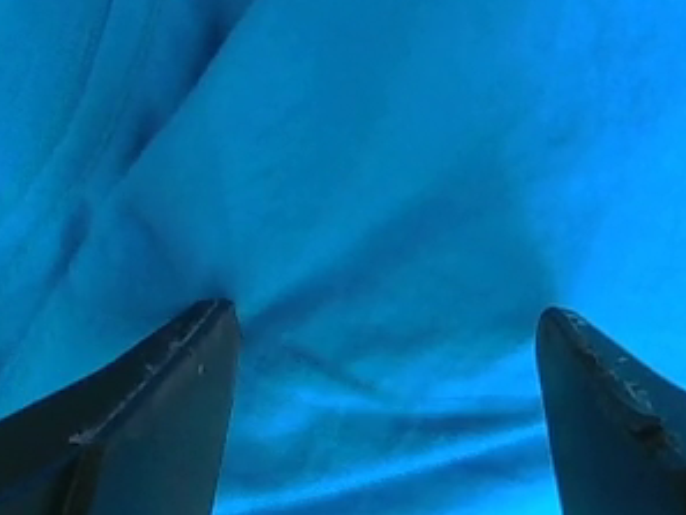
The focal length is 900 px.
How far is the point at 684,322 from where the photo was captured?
16.1 centimetres

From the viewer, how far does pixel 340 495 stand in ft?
0.584

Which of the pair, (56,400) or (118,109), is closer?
(56,400)

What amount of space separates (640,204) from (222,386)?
0.075 m

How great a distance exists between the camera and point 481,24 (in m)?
0.128

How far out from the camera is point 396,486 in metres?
0.178

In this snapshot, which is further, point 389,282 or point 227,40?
point 389,282

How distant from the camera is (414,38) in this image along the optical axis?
129 millimetres

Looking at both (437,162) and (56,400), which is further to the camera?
(437,162)

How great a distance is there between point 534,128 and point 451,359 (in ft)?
0.152

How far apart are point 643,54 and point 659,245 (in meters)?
0.036

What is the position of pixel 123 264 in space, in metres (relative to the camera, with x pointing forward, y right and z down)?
(0.145, -0.034, 0.001)

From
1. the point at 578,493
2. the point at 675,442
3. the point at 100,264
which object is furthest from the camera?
the point at 100,264

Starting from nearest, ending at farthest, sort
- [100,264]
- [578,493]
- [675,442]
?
[675,442], [578,493], [100,264]

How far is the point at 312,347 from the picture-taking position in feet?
0.519

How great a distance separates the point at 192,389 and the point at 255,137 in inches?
1.49

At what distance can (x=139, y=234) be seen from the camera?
142mm

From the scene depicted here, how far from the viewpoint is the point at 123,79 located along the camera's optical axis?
0.427ft

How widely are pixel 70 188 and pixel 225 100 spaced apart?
0.028 meters

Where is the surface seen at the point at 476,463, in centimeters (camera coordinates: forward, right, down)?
(17.7, 2.6, 4.0)

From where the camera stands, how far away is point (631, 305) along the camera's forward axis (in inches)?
6.24

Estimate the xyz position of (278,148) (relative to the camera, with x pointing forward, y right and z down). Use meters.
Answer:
(0.135, -0.010, -0.016)

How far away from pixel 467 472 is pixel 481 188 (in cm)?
6.3
